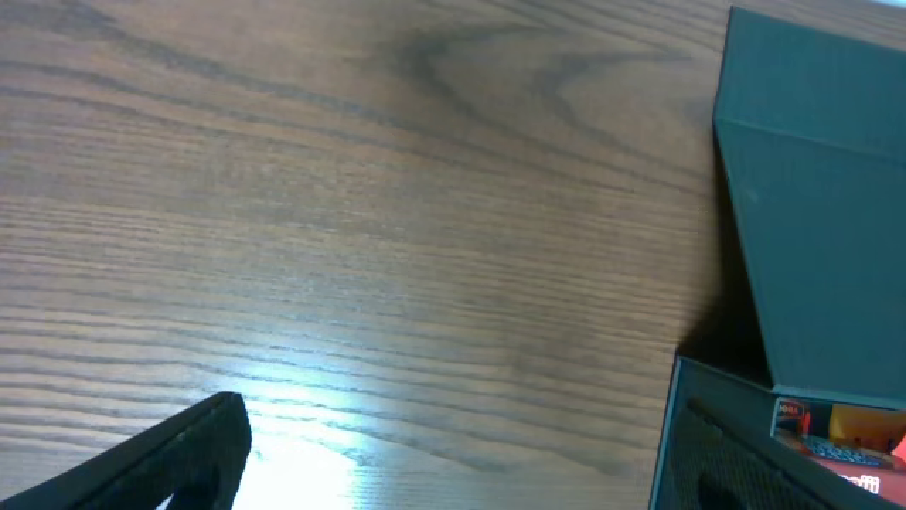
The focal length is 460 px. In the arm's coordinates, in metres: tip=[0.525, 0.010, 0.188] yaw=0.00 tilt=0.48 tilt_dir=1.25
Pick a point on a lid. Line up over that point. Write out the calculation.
Lid: pixel (810, 111)
Spot straight below the gripper: (403, 309)
Error right in the picture ≈ 0.286 m
Error up in the picture ≈ 0.140 m
Picture right, in the arm's axes = (cos(yaw), sin(yaw)) = (cos(0.00), sin(0.00)) = (1.000, 0.000)
Picture up, in the arm's axes = (-sin(yaw), cos(yaw)) = (0.000, 1.000)
Move = error right · picture right + error up · picture up = 0.286 · (1.000, 0.000) + 0.140 · (0.000, 1.000) = (0.286, 0.140) m
New position = tip + move = (0.525, 0.010) + (0.286, 0.140) = (0.811, 0.150) m
Length of the move = √(0.286² + 0.140²) = 0.318 m
Lined up before the move (within 0.02 m)? 0.318 ≥ 0.02, so no
